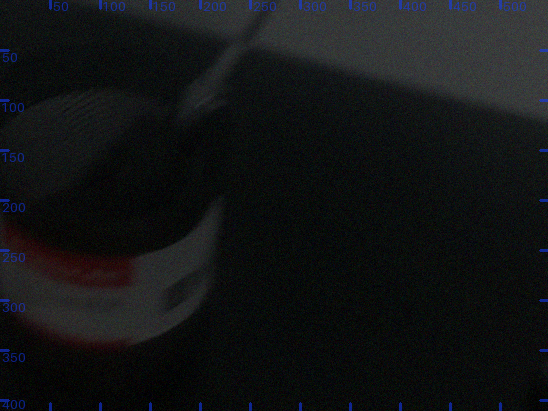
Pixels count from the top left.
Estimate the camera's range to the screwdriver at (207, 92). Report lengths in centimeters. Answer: Approx. 35.4cm.
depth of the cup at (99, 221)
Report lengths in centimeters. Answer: Approx. 33.5cm.
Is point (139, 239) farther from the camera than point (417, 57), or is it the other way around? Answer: Point (417, 57).
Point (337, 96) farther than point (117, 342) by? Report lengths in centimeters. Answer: Approx. 15.4cm.
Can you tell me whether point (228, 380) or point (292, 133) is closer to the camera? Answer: Point (228, 380).
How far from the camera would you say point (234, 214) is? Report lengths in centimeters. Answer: Approx. 47.2cm.
